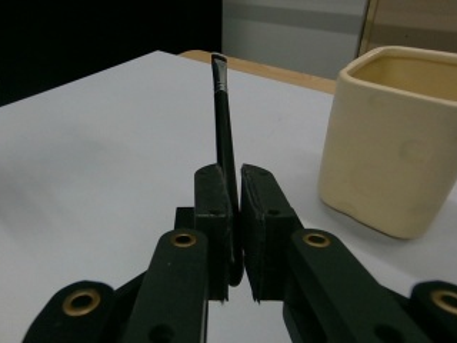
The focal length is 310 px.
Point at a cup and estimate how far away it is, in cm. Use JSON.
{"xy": [419, 96], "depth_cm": 16.4}
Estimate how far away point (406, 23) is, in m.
1.193
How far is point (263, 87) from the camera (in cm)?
45.3
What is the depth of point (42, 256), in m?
0.238
